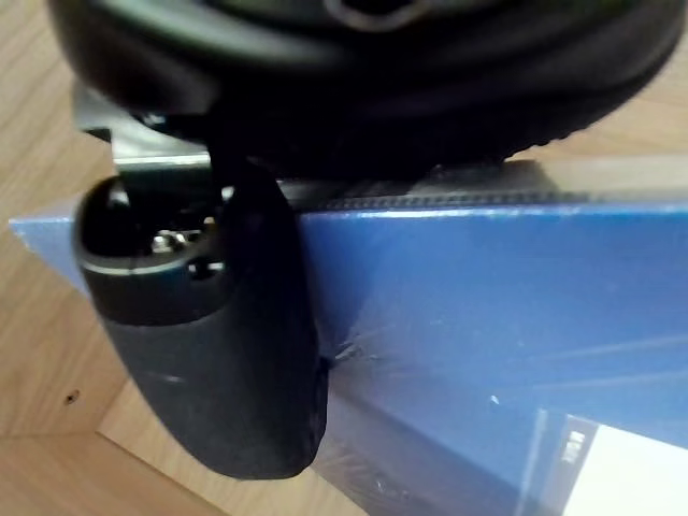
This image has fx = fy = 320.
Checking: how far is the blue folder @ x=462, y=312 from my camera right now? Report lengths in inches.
2.4 in.
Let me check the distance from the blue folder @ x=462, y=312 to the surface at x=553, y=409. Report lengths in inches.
1.2 in.
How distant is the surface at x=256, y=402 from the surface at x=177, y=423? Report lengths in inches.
0.8 in.
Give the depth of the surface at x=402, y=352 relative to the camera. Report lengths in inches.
3.0 in.
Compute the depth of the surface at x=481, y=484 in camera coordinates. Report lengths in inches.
3.9 in.
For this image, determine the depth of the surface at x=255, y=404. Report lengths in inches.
2.6 in.
